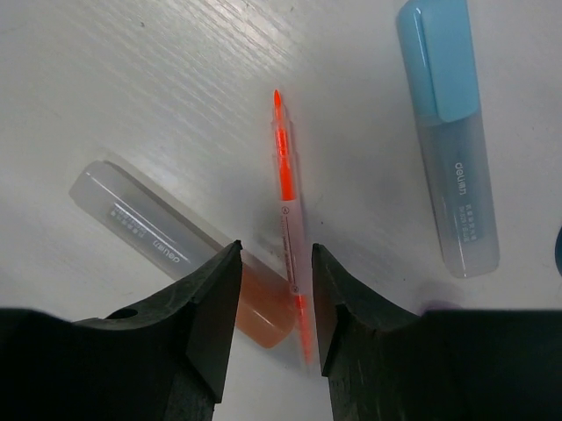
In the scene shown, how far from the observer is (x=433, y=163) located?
143 millimetres

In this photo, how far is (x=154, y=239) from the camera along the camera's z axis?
15.5 cm

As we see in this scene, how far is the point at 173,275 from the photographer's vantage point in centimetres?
16.2

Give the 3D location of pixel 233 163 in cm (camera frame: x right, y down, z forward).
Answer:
(-2.5, -2.0, 15.2)

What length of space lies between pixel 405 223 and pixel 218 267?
0.092 m

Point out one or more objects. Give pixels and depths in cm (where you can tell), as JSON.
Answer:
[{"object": "thin orange pen", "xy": [285, 210], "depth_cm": 15.8}, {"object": "blue marker", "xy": [448, 132], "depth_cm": 13.2}, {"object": "orange-capped clear marker", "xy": [176, 242]}]

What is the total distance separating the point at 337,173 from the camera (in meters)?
0.153

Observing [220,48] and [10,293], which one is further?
[10,293]

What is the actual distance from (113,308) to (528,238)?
0.210 m

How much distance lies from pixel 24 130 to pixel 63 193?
3.1 cm

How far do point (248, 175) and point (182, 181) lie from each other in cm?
3.1

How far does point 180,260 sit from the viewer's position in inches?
6.12

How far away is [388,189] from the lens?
0.508ft

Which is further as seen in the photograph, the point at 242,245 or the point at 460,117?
the point at 242,245

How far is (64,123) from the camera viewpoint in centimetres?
14.8

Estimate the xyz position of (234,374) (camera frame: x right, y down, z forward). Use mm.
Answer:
(-30, 94, 194)

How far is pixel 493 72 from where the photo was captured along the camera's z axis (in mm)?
137

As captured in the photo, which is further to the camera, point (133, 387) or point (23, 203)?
point (23, 203)
